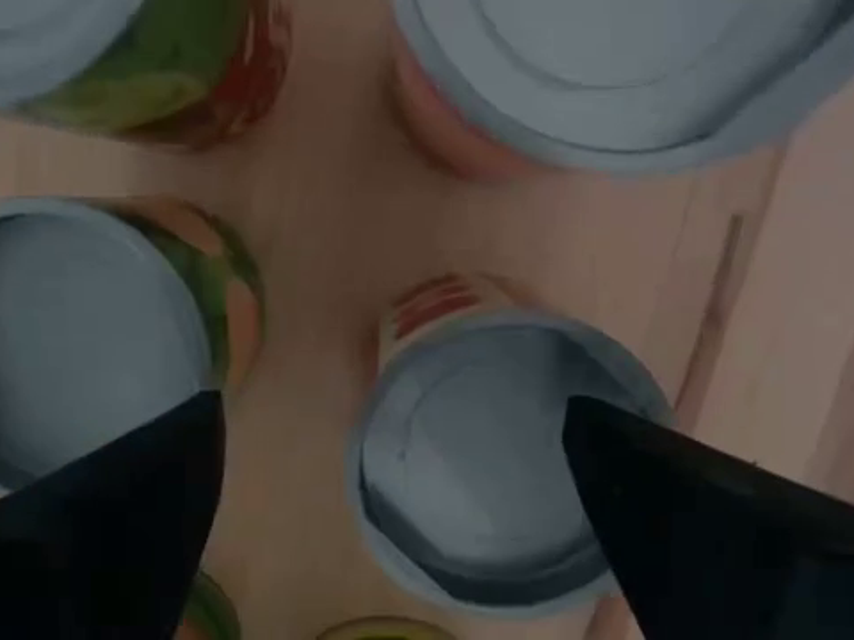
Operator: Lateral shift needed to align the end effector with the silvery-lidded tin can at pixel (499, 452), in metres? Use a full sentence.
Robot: To be in line with the silvery-lidded tin can at pixel (499, 452), the fingertips should slide 0.019 m to the right.
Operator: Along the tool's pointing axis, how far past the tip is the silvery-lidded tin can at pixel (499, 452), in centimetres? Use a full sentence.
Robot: The along-axis distance from the fingertips to the silvery-lidded tin can at pixel (499, 452) works out to 0.6 cm.
